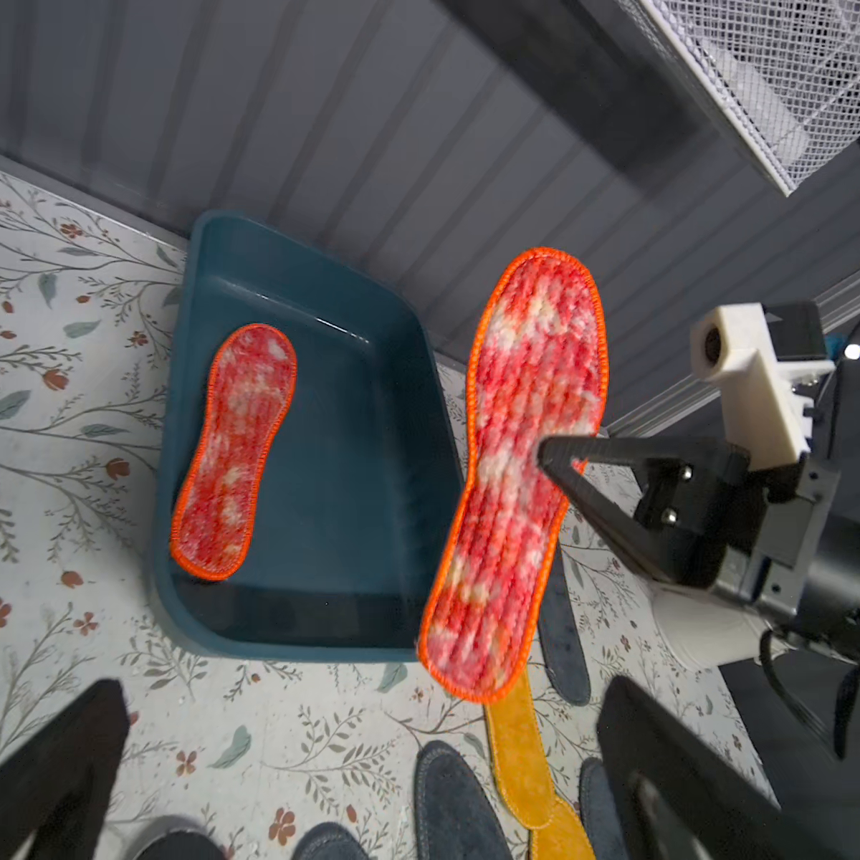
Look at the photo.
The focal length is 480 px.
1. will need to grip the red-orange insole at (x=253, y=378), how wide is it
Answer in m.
0.051 metres.
